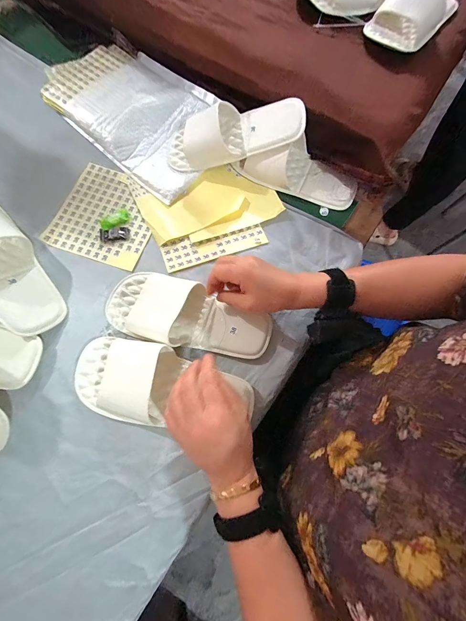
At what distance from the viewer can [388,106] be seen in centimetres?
47.1

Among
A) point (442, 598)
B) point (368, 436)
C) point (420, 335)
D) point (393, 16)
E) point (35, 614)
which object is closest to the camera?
point (442, 598)

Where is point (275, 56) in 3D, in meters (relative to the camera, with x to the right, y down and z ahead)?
(0.072, -0.429, 0.483)

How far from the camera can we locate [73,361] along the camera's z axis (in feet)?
1.366

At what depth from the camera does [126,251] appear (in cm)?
47.0

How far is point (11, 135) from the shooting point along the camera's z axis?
544mm

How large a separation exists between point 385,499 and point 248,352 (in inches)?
9.21

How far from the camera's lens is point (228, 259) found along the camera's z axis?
38.7 centimetres

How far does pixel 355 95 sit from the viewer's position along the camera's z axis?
1.534 feet

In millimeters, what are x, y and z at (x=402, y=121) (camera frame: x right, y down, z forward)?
(284, -317, 478)

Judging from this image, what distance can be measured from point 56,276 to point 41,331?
0.090 metres

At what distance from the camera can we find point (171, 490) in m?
0.376

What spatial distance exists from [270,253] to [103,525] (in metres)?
0.431

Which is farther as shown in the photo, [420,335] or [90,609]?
[90,609]

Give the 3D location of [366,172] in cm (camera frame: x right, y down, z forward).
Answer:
(21.4, -22.1, 46.1)

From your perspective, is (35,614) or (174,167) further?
(174,167)

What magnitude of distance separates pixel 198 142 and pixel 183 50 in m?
0.184

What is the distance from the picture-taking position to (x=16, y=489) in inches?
14.74

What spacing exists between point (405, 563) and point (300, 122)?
1.704ft

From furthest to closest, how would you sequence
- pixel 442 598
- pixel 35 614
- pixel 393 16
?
pixel 393 16
pixel 35 614
pixel 442 598

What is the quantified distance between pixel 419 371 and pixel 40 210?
1.908 feet

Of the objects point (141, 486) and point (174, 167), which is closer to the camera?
point (141, 486)

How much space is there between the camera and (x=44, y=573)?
356mm
